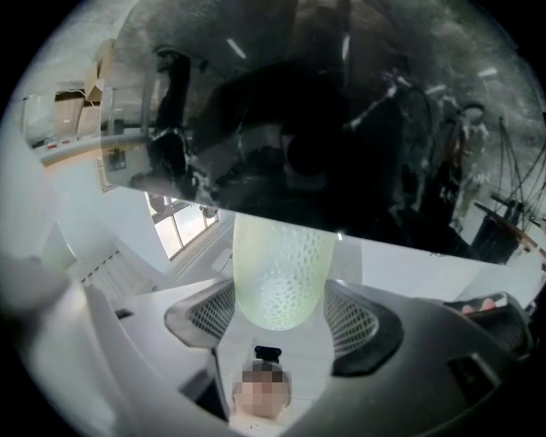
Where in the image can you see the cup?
(281, 274)

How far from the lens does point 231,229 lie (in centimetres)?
608.5
